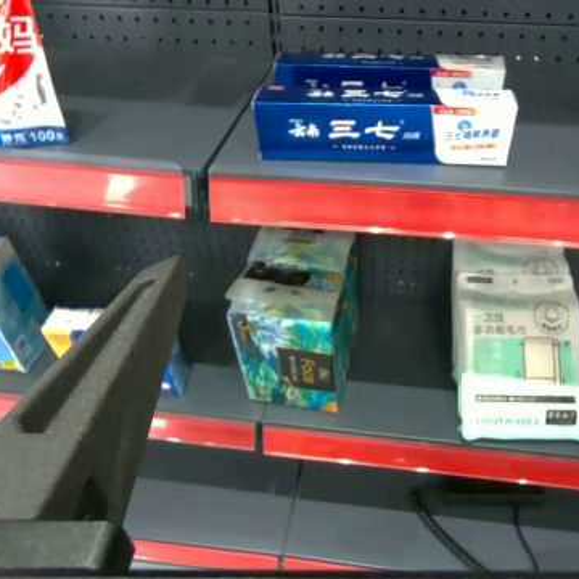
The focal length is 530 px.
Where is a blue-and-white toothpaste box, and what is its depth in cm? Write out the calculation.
Position in the image: (304, 69)
Opposite edges: (275, 68), (504, 73)
Size in pixels = sqrt((504 - 275)^2 + (73 - 68)^2) = 229 px
Real size ≈ 22.5 cm
Distance from the camera = focal length * real size / size in pixels = 530 * 22.5 / 229 = 52.1 cm
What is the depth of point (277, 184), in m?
0.463
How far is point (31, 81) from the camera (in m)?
0.467
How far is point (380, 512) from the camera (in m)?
0.998
